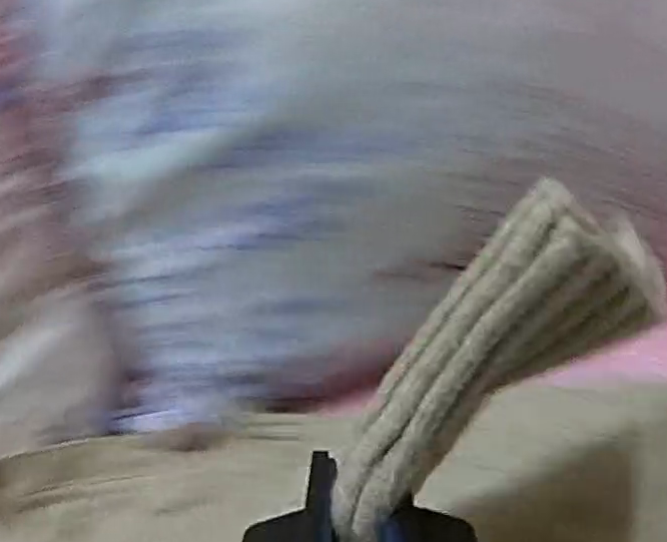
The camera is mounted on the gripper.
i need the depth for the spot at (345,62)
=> 20cm.
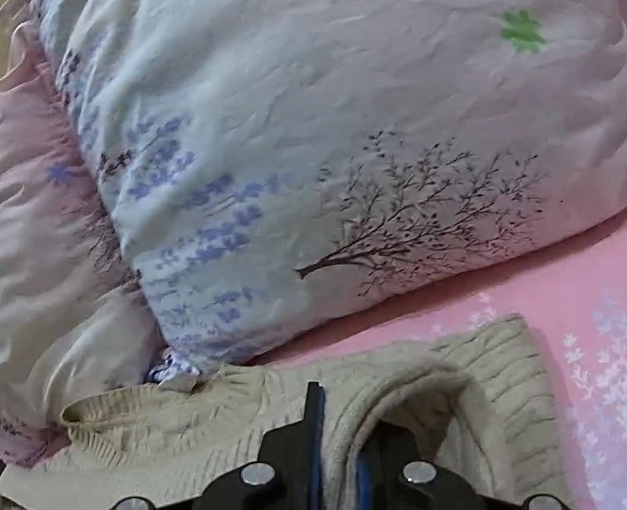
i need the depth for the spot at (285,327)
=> 25cm.
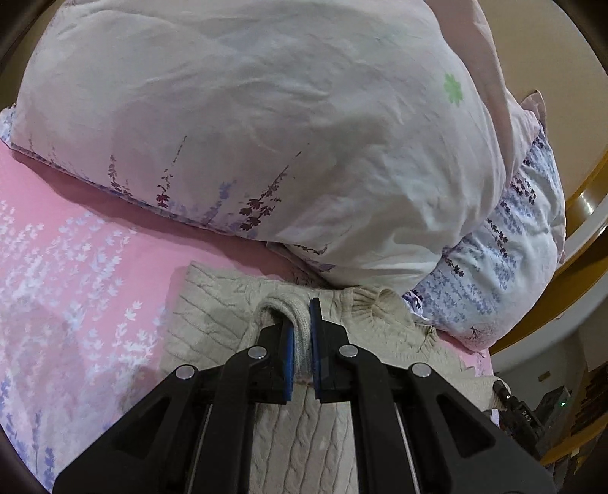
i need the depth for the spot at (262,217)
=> 16cm.
